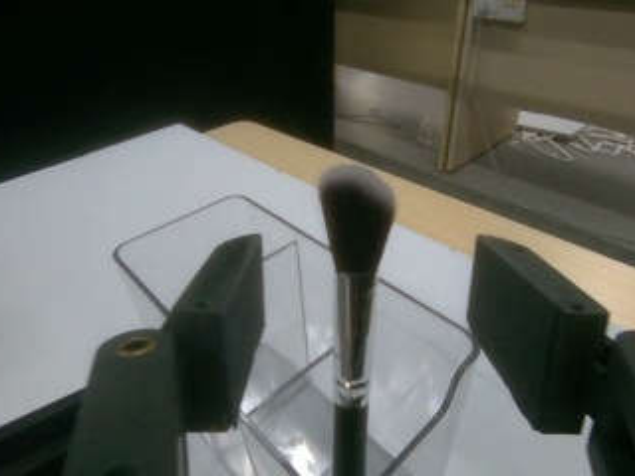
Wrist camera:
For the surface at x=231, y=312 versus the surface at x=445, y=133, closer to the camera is the surface at x=231, y=312.
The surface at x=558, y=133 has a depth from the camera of 2.06 meters.
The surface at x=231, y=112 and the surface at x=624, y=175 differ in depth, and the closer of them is the surface at x=231, y=112.
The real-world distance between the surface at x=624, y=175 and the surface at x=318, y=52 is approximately 1.43 meters.
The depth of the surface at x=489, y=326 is 0.09 meters.
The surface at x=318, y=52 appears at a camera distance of 1.23 meters.
